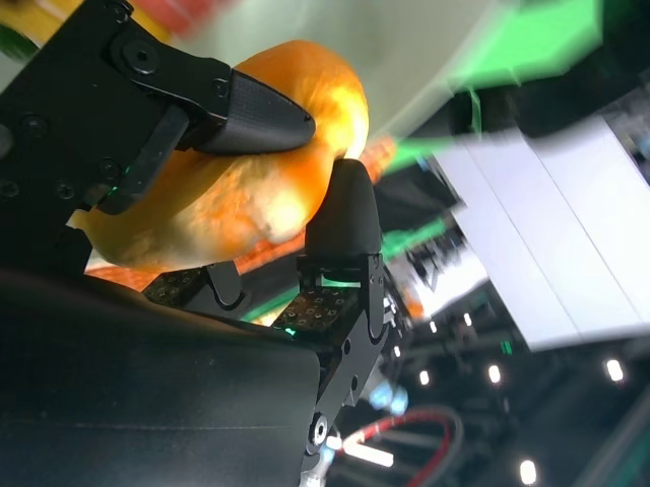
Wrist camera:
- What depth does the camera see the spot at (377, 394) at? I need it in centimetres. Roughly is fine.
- About 112cm
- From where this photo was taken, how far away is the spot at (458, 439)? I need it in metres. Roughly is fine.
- About 3.73m
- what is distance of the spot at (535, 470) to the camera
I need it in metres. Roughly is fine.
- About 2.86m
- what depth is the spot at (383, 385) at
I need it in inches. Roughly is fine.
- About 45in
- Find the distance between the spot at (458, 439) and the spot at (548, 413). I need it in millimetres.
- About 879mm
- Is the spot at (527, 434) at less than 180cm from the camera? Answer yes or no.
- No
